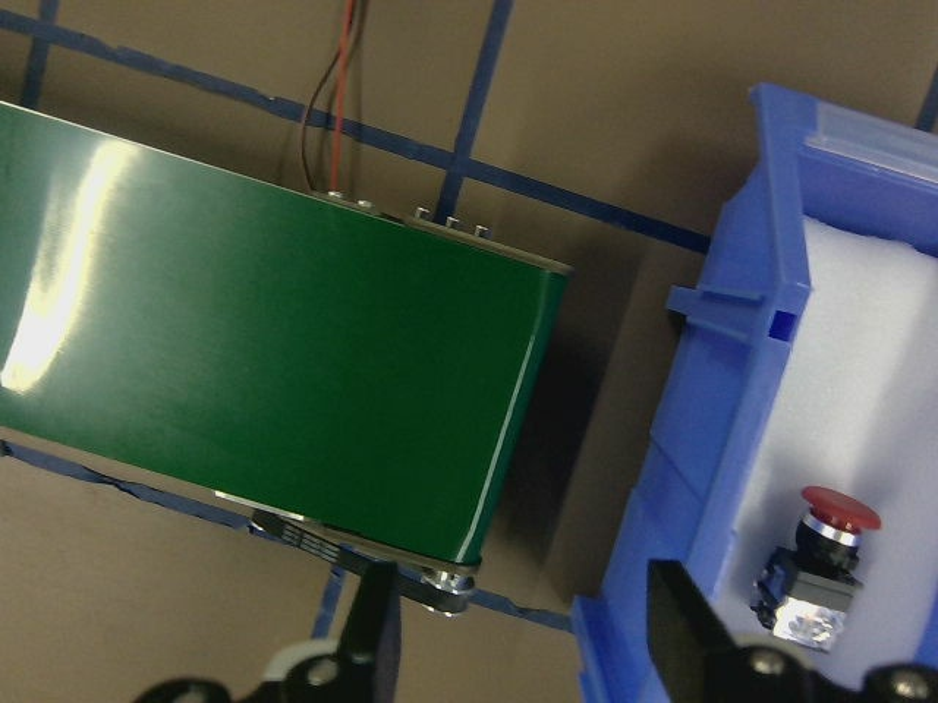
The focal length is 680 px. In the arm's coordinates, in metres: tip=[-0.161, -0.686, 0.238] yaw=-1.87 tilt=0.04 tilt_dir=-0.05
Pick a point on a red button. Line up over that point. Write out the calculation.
Red button: at (836, 508)
Going straight down, the gripper lands at: (501, 444)
Offset right in the image ≈ 0.168 m
Offset up in the image ≈ -0.040 m
Image right, in the arm's axes = (cos(yaw), sin(yaw)) = (cos(-1.87), sin(-1.87)) = (-0.295, -0.956)
Image up, in the arm's axes = (-sin(yaw), cos(yaw)) = (0.956, -0.295)
Move = offset right × image right + offset up × image up = 0.168 × (-0.295, -0.956) + (-0.040) × (0.956, -0.295) = (-0.088, -0.149) m
Target = tip + move = (-0.161, -0.686) + (-0.088, -0.149) = (-0.249, -0.835) m
Distance to move = √((-0.088)² + (-0.149)²) = 0.173 m
Lined up to begin with (within 0.02 m)? 0.173 ≥ 0.02, so no
